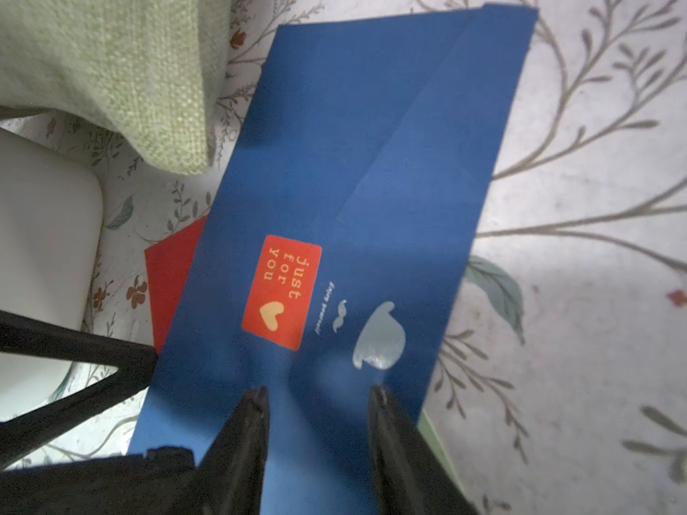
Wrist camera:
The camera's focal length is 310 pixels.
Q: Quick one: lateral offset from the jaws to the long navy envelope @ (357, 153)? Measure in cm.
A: right 1.5
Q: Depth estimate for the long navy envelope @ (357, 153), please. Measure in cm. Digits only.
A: 12.1
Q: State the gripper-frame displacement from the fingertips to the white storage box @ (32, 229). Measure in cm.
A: left 14.4, up 2.0, forward 7.5
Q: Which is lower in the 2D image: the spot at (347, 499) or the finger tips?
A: the spot at (347, 499)
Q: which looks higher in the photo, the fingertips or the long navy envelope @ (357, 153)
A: the long navy envelope @ (357, 153)
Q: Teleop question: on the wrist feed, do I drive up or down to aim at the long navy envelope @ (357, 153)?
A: up
